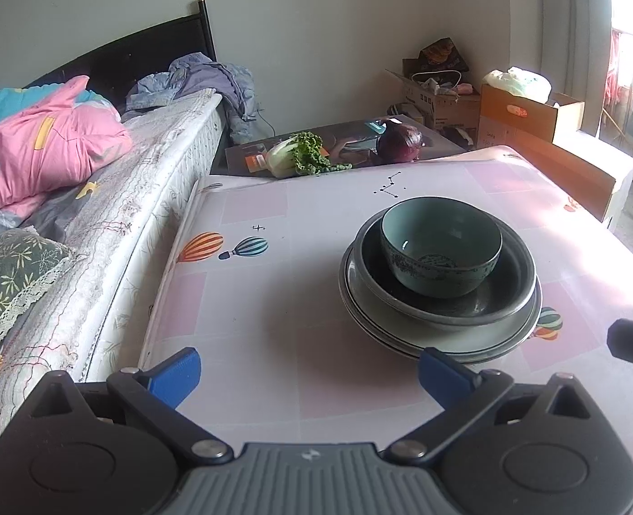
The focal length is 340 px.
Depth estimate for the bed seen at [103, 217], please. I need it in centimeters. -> Around 43.3 centimeters.
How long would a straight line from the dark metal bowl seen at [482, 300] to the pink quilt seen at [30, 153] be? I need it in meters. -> Roughly 0.810 meters.
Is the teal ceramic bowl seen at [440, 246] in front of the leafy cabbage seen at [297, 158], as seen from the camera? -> yes
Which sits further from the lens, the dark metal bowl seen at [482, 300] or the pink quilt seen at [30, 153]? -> Probably the pink quilt.
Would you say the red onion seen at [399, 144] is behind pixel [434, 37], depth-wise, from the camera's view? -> no
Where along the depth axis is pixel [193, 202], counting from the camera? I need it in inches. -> The depth is 22.3 inches.
